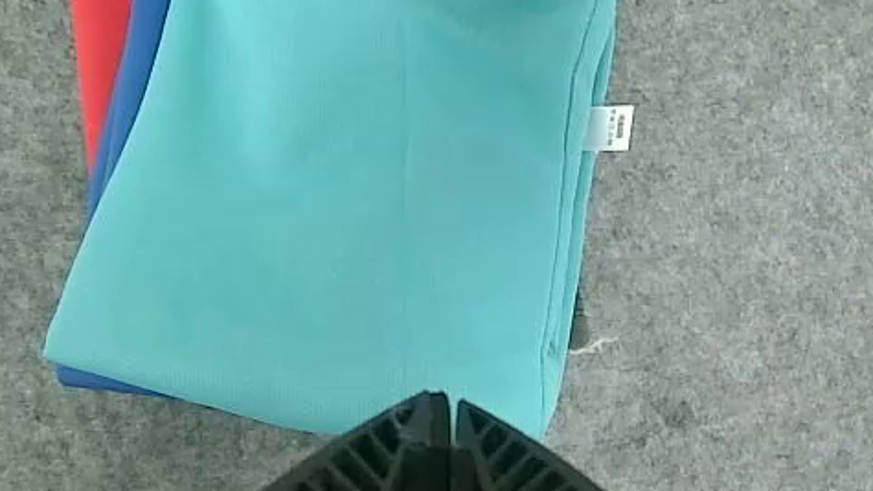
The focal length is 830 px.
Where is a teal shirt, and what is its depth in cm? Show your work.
Position in the image: (359, 135)
Opposite edges: (115, 89), (590, 182)
Apparent span = √((590 − 115)² + (182 − 89)²) = 484 px
Actual span ≈ 14.7 cm
Depth = focal length × actual span ÷ apparent span = 830 × 14.7 ÷ 484 = 25.2 cm
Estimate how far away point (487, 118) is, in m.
0.24
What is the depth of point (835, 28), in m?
0.38
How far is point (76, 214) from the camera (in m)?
0.28
